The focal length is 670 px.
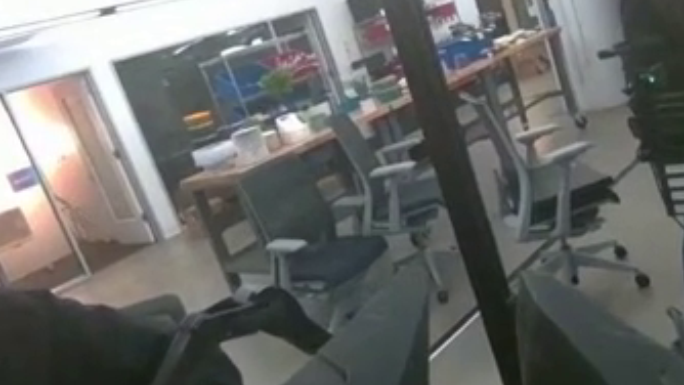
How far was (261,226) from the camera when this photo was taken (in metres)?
3.515

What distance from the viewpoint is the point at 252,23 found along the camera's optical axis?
444.8cm

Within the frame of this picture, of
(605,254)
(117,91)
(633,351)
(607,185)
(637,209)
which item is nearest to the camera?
(633,351)

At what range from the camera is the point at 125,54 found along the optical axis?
4204 mm

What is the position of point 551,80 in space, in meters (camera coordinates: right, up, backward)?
(1.669, 0.887, -5.118)

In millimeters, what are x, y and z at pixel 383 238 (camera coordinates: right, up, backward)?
(232, -245, -3540)

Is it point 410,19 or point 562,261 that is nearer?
point 410,19

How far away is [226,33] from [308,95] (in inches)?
25.97

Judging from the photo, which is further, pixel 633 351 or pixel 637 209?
pixel 637 209

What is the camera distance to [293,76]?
455.4cm

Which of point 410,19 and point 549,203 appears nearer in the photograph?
point 410,19

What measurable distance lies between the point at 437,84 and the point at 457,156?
85mm

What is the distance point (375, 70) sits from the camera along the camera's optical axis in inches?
187.67

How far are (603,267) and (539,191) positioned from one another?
1.699 ft

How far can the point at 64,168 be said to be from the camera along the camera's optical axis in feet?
14.295

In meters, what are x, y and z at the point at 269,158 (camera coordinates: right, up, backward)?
(-0.374, 0.179, -3.601)

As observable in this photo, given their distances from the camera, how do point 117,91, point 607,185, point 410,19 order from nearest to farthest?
point 410,19
point 607,185
point 117,91

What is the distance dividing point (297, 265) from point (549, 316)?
3.510 m

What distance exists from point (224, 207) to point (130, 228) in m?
0.916

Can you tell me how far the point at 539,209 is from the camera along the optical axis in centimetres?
307.4

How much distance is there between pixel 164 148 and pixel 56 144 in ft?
2.163

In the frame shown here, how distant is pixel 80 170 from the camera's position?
14.382ft

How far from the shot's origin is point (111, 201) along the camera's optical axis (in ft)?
14.484
